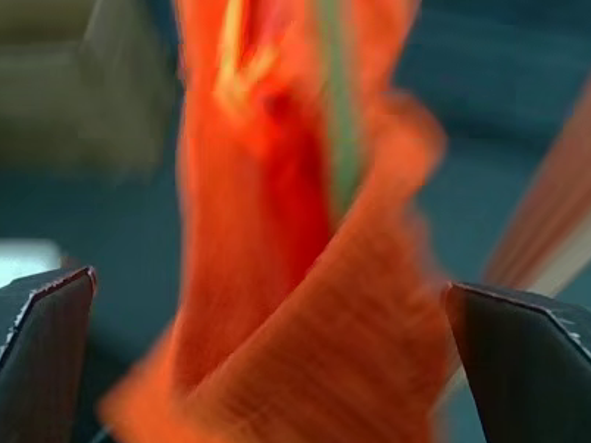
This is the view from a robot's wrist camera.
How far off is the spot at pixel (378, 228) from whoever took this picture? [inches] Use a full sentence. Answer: The camera sees the spot at pixel (378, 228) at a depth of 3.7 inches.
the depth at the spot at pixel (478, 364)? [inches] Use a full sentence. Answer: The depth of the spot at pixel (478, 364) is 3.7 inches.
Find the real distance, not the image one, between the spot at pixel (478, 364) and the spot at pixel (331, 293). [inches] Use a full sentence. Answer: A string stretched from the spot at pixel (478, 364) to the spot at pixel (331, 293) would measure 1.0 inches.
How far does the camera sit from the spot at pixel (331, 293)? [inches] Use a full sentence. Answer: The range from the camera to the spot at pixel (331, 293) is 3.6 inches.
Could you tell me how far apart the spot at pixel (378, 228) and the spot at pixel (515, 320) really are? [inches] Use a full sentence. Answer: The estimated distance from the spot at pixel (515, 320) to the spot at pixel (378, 228) is 0.9 inches.
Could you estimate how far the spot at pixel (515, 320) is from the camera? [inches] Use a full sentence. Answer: The camera is separated from the spot at pixel (515, 320) by 3.4 inches.
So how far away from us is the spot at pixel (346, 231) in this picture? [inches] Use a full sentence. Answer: In camera coordinates, the spot at pixel (346, 231) has a depth of 3.6 inches.
